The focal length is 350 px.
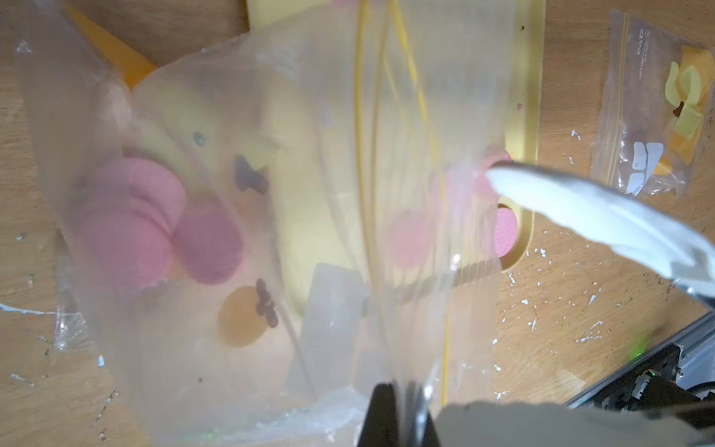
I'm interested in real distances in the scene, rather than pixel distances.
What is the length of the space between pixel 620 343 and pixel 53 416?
1.877ft

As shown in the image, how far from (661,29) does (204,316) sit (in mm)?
501

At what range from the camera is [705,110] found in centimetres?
40.6

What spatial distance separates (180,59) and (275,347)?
0.159 meters

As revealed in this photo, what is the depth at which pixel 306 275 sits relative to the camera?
222mm

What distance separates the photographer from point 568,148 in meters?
0.319

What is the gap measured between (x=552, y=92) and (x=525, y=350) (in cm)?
24.7

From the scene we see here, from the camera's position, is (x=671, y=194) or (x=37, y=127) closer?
(x=37, y=127)

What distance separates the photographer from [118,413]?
0.217m

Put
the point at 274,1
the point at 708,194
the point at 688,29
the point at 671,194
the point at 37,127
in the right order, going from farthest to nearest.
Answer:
the point at 708,194 > the point at 671,194 > the point at 688,29 > the point at 274,1 > the point at 37,127

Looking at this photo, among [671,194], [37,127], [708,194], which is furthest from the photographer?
[708,194]

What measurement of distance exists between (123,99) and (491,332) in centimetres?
32.1

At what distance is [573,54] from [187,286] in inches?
13.90

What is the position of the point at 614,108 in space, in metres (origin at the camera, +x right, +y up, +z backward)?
(0.270, 0.113, -0.334)

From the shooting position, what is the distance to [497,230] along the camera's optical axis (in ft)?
0.968

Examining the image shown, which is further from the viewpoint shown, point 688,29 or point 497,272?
point 688,29

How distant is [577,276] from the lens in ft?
1.222

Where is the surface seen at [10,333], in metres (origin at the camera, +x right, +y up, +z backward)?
(-0.166, -0.049, -0.188)

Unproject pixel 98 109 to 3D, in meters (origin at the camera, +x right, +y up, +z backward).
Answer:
(-0.118, 0.050, -0.170)

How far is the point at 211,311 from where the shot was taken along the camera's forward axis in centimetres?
20.6

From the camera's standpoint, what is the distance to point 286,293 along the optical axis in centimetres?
22.0

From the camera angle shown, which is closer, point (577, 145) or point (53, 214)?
point (53, 214)

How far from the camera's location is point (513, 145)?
0.949ft
